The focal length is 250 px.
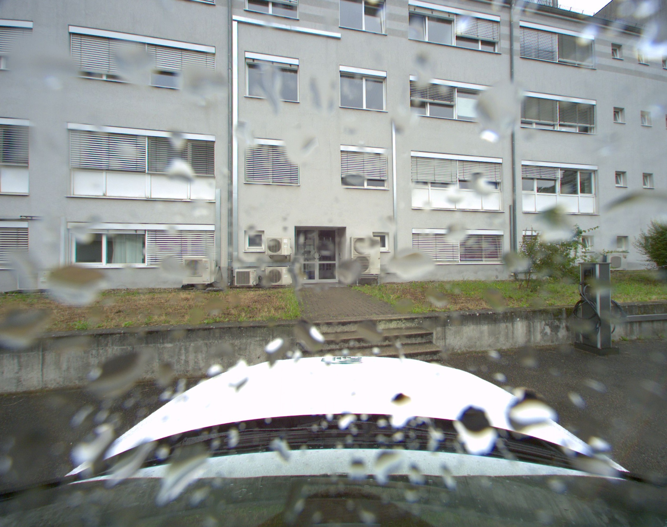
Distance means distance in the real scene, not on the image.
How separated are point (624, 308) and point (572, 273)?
455 cm

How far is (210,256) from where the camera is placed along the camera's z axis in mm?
8557

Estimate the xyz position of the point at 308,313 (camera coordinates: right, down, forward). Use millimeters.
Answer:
(-508, 849, 4218)

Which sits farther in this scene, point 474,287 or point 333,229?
point 333,229

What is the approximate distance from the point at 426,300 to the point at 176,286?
7.84 meters

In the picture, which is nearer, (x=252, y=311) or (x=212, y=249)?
(x=252, y=311)

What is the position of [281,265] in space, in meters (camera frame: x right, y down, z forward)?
(-2.02, 0.13, 8.86)

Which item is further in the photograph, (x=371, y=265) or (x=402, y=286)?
(x=371, y=265)

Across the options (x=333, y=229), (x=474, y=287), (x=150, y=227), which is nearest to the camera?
(x=474, y=287)

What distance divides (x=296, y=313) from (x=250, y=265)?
5195 millimetres

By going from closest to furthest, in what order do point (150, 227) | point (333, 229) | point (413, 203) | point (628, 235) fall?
point (150, 227) < point (413, 203) < point (333, 229) < point (628, 235)

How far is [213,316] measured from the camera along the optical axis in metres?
3.89

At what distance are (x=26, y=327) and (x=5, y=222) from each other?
7208mm

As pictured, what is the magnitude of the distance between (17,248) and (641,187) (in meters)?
25.1

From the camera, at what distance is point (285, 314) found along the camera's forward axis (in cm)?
396

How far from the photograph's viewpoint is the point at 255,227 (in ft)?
28.8

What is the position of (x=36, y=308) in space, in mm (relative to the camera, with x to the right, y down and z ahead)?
(-6028, 917, 4990)

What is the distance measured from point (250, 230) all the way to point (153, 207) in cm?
311

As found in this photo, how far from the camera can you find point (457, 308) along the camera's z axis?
14.7 ft

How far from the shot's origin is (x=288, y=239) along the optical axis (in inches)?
337

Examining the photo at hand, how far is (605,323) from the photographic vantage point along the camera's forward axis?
464 cm

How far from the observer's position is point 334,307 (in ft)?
15.6

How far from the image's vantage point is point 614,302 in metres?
4.83
